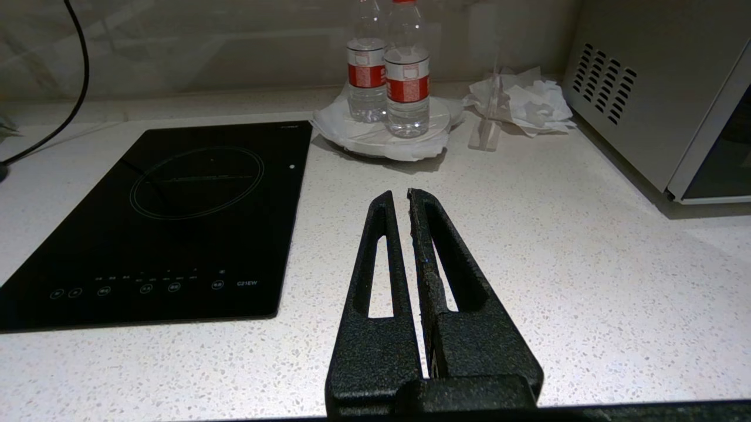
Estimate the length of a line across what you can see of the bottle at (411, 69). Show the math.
Actual size ~ 5.9 cm
Edges: (386, 69), (429, 69)
Size in pixels = 429 - 386 = 43 px
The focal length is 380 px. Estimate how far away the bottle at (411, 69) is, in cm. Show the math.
Depth = focal length * actual size / size in pixels = 380 * 5.9 / 43 = 52.1 cm
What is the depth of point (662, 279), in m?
0.398
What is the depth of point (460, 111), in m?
0.672
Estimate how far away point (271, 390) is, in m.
0.321
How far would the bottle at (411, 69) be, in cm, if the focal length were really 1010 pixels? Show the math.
Depth = focal length * actual size / size in pixels = 1010 * 5.9 / 43 = 138.6 cm
